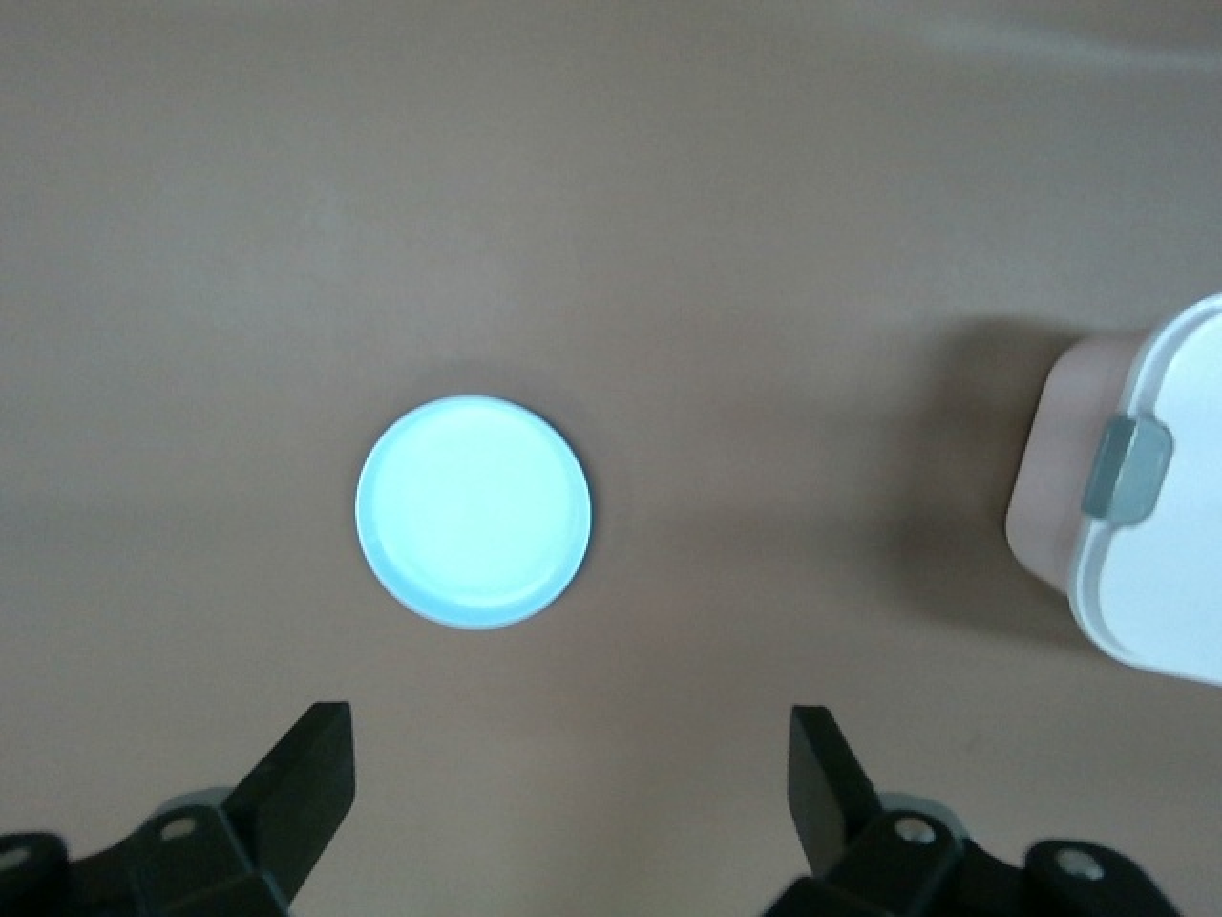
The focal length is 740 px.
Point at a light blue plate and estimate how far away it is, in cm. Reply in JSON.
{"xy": [472, 491], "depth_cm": 60.0}
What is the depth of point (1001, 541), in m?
0.61
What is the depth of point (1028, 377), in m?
0.59
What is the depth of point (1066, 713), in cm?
63.5
